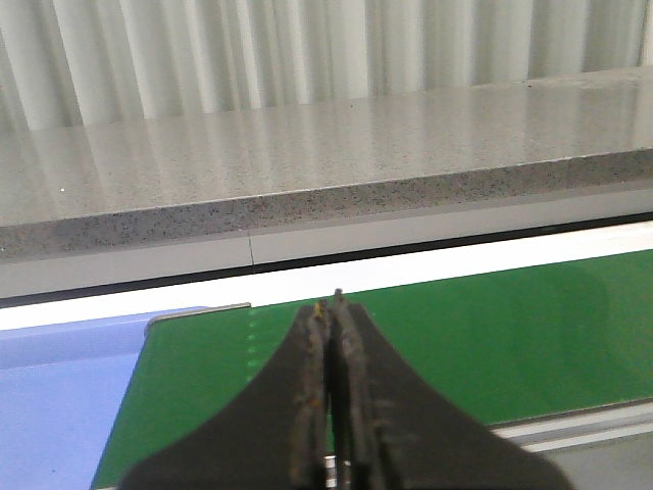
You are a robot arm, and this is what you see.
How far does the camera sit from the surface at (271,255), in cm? Depth: 56.7cm.
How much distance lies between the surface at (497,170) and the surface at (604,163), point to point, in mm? I'd say 121mm.
